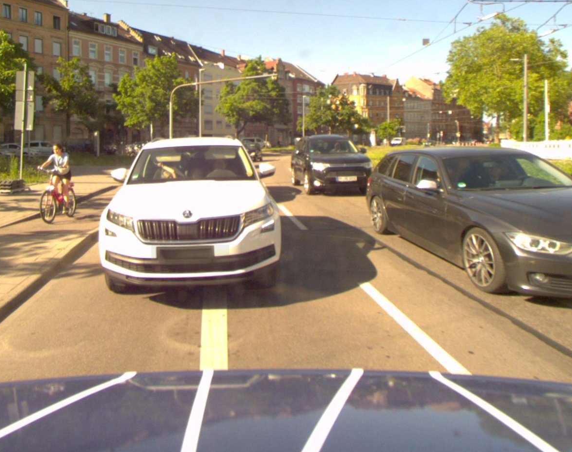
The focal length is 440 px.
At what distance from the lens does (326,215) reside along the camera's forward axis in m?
10.2

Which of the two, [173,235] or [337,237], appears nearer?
[173,235]

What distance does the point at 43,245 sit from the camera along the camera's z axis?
269 inches

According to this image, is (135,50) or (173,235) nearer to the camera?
(173,235)

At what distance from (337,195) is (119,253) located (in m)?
9.87

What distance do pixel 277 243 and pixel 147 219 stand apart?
4.19ft

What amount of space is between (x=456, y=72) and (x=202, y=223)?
211 ft

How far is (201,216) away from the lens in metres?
4.17

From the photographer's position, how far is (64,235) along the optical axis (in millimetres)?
7624

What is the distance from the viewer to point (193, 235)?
3919mm

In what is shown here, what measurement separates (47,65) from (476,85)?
171 feet

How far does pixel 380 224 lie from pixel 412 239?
1.23 meters

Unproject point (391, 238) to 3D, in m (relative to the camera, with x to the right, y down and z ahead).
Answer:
(1.49, 0.13, 7.09)

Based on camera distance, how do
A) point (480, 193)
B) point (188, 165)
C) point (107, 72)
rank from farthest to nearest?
point (107, 72) > point (480, 193) > point (188, 165)

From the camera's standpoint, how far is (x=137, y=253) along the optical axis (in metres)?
3.81

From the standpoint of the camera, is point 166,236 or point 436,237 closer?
point 166,236

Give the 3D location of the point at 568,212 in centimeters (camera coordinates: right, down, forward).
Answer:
(272, -19, 497)

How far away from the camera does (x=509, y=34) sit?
56.6 m

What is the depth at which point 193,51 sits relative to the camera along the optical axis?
7335cm

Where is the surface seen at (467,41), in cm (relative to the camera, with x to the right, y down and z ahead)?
(2420, -2541, 6209)

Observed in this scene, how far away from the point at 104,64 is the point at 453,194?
2319 inches

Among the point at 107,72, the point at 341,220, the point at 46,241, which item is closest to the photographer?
the point at 46,241

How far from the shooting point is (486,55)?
64.4m
